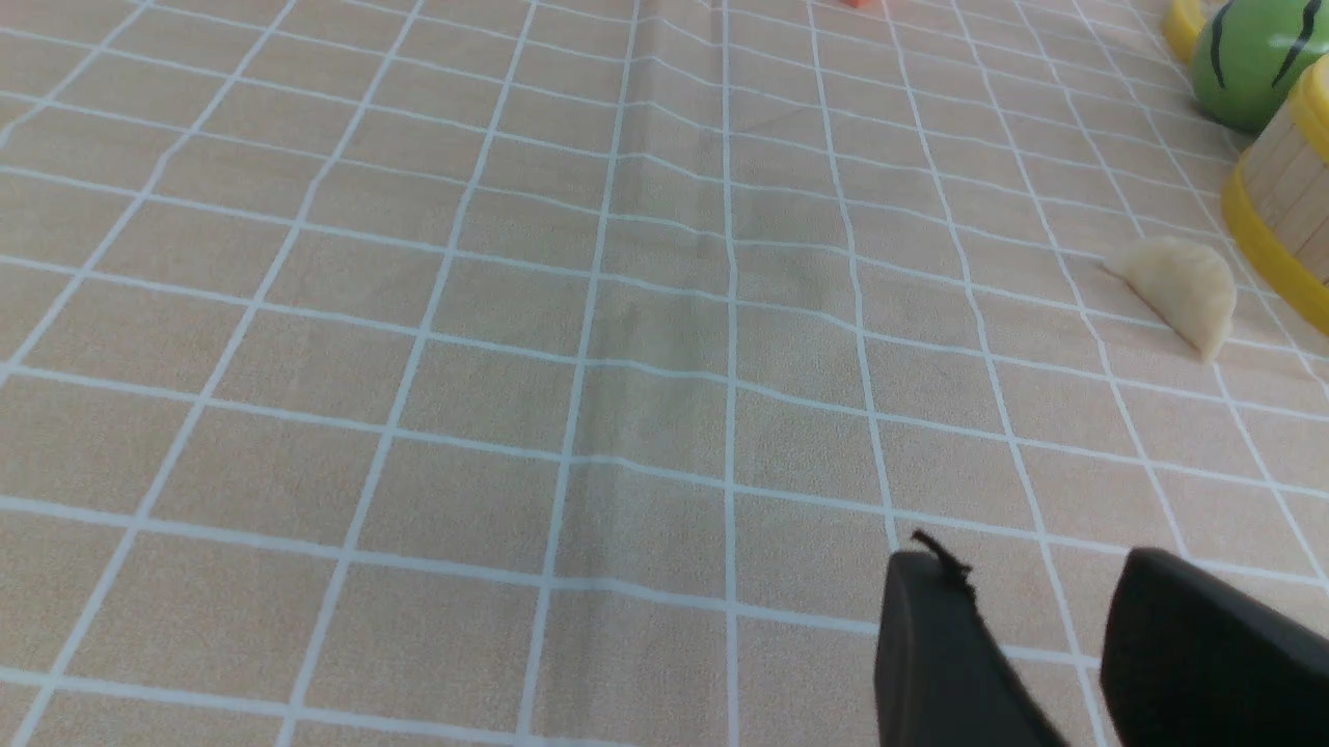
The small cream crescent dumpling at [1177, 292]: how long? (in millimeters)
56mm.
